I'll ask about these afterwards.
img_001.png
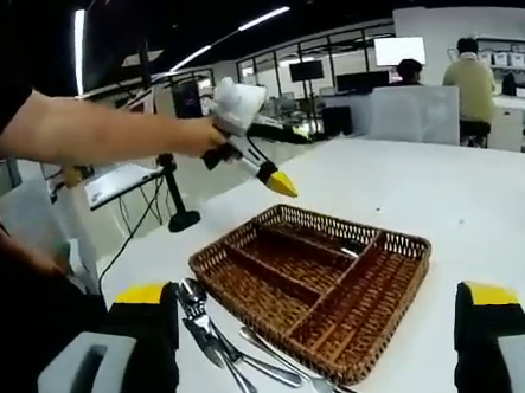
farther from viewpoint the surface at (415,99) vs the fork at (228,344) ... The surface at (415,99)
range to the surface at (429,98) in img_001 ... 873 mm
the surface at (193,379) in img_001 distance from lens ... 267 mm
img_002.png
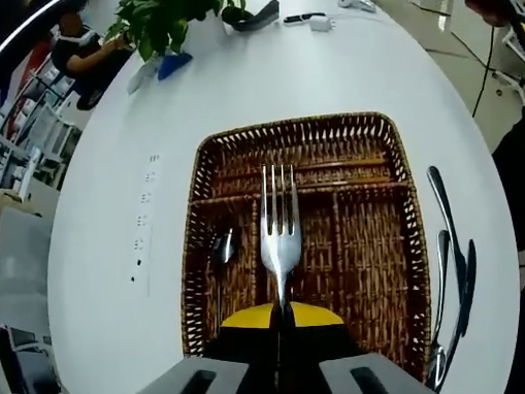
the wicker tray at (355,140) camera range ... 264 mm
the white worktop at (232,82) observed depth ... 403 mm
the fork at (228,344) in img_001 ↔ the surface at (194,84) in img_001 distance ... 6360 mm
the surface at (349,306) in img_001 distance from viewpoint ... 323 mm
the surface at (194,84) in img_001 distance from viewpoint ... 5687 mm
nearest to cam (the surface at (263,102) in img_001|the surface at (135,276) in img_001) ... The surface at (263,102) in img_001
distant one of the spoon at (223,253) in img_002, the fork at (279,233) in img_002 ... The spoon
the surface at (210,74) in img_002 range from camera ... 445 mm
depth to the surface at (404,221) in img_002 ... 207 mm
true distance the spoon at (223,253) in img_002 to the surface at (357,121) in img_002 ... 228 mm
